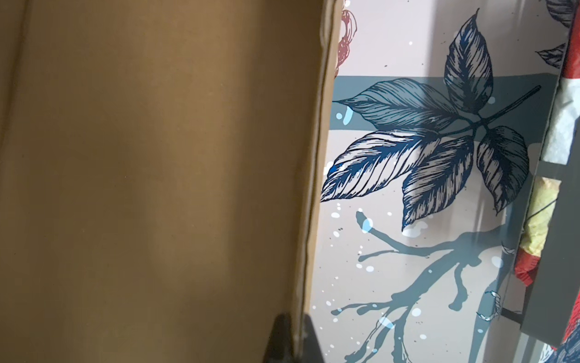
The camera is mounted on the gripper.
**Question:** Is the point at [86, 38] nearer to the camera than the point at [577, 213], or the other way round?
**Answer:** The point at [86, 38] is in front.

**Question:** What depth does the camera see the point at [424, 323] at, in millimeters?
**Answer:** Close to 608 mm.

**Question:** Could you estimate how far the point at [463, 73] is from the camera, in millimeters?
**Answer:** It's about 430 mm away.

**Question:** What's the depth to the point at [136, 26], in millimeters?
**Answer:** 140 mm.

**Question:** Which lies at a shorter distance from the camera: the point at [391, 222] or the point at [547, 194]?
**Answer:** The point at [547, 194] is nearer the lens.

